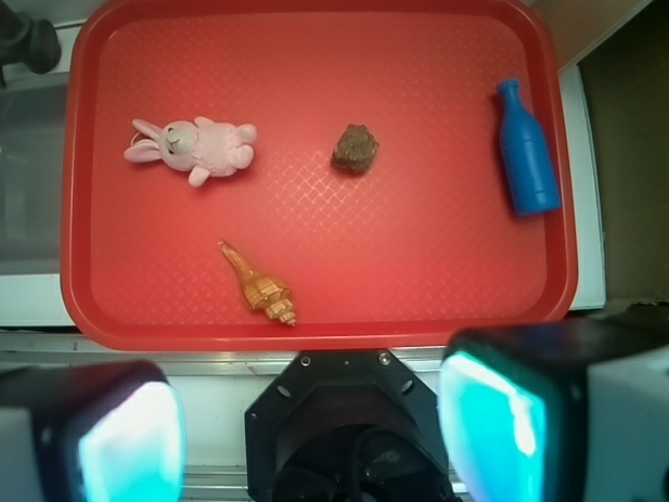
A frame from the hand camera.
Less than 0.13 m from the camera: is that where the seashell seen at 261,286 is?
no
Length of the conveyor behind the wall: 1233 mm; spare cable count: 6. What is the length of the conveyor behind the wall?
1233 mm
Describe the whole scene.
Several small objects are spread out on a red surface with a raised rim, seen from above. There is a soft pink toy, a small brown lump, a blue item and a golden-brown spiral item. Dark gripper parts with bright blue-green glowing pads show at the bottom of the view.
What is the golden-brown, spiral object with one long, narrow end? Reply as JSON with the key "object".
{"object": "seashell"}
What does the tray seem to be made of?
Red plastic
